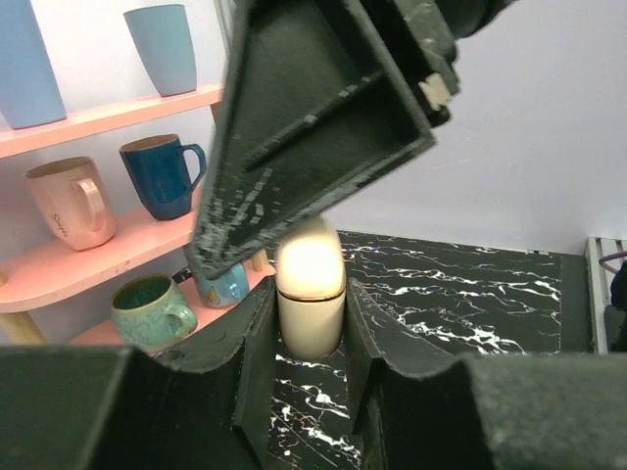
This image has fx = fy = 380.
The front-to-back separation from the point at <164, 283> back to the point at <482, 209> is 18.8 centimeters.
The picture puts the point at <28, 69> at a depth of 42.1 centimeters.
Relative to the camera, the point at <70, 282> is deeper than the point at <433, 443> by 39.7 centimeters.
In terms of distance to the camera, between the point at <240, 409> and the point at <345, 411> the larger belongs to the point at <345, 411>.
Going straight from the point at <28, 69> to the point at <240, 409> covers 51.7 centimeters.
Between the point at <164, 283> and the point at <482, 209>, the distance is 61.4 centimeters.
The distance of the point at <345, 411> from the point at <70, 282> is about 36.0 centimeters.
